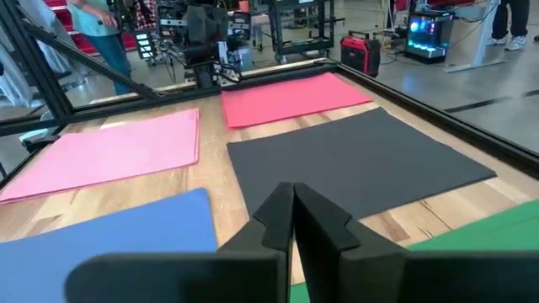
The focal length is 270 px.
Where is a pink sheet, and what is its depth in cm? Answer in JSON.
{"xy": [137, 148], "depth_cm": 51.2}
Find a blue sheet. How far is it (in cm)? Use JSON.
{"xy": [165, 226], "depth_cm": 32.3}
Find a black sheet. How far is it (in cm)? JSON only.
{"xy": [365, 160], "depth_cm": 39.1}
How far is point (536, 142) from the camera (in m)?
1.667
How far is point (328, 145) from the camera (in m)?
0.440
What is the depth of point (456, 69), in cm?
291.7
